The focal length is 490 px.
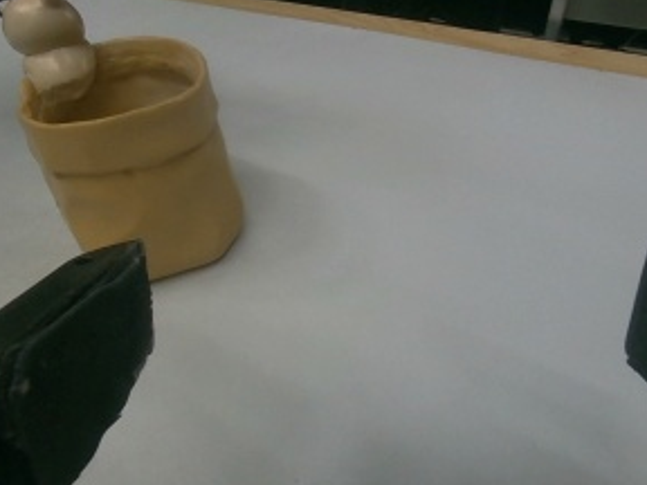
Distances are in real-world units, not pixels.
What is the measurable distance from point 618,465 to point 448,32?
1.369ft

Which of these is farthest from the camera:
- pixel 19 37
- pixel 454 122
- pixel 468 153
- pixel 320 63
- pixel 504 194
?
pixel 320 63

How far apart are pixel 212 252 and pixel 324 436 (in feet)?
0.296

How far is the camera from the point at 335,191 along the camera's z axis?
0.813 ft

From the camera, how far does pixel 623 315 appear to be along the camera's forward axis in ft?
0.590

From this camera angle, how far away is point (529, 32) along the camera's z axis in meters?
1.587

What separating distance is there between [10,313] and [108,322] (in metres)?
0.013

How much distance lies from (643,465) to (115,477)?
156 millimetres

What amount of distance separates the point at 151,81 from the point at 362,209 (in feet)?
0.361

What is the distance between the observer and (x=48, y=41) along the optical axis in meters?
0.176

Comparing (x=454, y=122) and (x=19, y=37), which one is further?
(x=454, y=122)

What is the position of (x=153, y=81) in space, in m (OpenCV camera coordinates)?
(-0.073, -0.069, 0.210)

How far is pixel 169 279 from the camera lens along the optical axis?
208 mm

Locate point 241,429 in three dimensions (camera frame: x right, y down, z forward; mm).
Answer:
(-26, 60, 157)

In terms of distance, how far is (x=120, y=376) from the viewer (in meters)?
0.076

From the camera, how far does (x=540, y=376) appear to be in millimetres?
164

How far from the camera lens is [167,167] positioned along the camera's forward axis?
171 millimetres

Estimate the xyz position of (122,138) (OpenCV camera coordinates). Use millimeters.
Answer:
(-64, -34, 158)

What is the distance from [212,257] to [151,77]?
8.1 centimetres

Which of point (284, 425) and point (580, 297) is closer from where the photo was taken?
point (284, 425)

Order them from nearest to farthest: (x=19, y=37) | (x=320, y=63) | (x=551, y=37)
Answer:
(x=19, y=37) → (x=320, y=63) → (x=551, y=37)

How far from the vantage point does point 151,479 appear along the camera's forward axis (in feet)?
0.484
